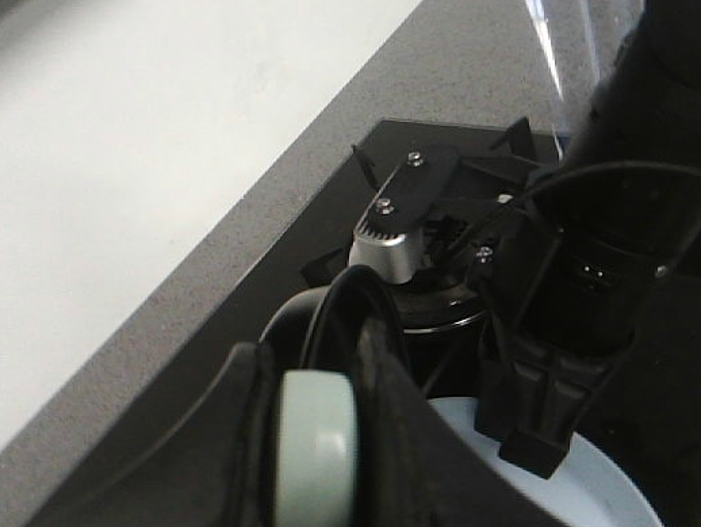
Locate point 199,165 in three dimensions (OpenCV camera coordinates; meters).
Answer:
(-0.154, -0.099, 0.669)

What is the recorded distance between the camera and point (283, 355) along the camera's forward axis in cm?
15.3

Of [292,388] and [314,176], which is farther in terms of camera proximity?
[314,176]

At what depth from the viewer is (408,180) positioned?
280 millimetres

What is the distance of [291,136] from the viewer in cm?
75.4

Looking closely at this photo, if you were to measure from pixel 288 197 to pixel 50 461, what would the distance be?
1.091 ft

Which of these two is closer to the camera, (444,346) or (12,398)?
(444,346)

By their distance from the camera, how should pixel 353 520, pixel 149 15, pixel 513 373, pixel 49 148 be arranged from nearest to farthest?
pixel 353 520
pixel 513 373
pixel 49 148
pixel 149 15

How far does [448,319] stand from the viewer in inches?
19.09

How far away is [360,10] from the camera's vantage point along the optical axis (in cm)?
79.0

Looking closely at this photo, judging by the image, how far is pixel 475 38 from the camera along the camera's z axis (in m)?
0.775

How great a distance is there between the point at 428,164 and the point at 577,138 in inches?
2.36

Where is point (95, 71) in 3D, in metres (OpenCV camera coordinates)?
(-0.221, -0.166, 0.565)

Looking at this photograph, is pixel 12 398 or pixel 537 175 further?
pixel 12 398

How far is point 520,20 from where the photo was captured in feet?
2.504

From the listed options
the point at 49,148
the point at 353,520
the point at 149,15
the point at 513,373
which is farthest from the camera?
the point at 149,15

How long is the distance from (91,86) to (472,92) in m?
0.379

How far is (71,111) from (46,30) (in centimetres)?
6.7

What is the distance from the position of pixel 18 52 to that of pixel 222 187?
23.9 cm

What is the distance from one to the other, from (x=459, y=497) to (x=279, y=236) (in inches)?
23.21

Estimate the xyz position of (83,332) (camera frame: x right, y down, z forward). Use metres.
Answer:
(-0.251, 0.065, 0.618)

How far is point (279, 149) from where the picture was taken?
0.745 metres

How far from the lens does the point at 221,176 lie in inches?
27.28
